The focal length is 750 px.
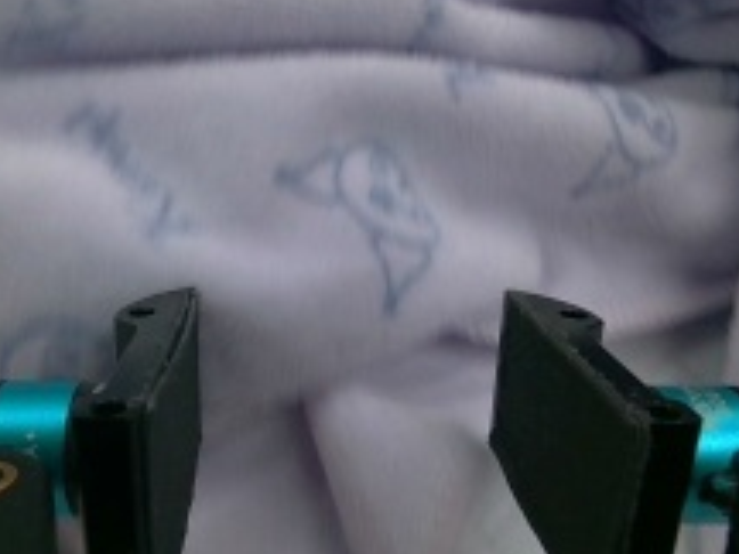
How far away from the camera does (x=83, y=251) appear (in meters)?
0.106

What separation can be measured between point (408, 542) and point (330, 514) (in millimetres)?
14

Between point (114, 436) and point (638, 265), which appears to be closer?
point (114, 436)

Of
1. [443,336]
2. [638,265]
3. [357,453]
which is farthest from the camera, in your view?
[638,265]

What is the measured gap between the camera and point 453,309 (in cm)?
12.6

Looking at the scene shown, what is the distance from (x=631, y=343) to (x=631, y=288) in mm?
11

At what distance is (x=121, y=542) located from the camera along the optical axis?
0.070 meters

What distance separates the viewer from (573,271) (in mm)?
152

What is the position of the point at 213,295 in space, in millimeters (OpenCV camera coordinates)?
(-23, 3, 108)

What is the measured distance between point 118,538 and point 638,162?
0.115 meters

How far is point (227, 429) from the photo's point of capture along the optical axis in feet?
0.367

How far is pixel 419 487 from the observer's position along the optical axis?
107 millimetres

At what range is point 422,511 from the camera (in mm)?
105

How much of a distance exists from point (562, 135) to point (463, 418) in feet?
0.191

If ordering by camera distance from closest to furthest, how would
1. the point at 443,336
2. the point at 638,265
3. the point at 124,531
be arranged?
1. the point at 124,531
2. the point at 443,336
3. the point at 638,265

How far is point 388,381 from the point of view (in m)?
0.118

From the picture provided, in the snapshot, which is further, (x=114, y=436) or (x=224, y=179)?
(x=224, y=179)

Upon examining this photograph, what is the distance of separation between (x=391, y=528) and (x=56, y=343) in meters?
0.056

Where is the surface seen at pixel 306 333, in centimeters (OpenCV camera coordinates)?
(-1.0, 0.8, 11.0)

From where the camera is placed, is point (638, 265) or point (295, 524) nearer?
point (295, 524)

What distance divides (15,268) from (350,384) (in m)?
0.053

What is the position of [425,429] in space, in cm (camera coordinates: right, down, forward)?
(0.8, 2.3, 11.2)

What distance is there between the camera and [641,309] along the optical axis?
15.3 centimetres
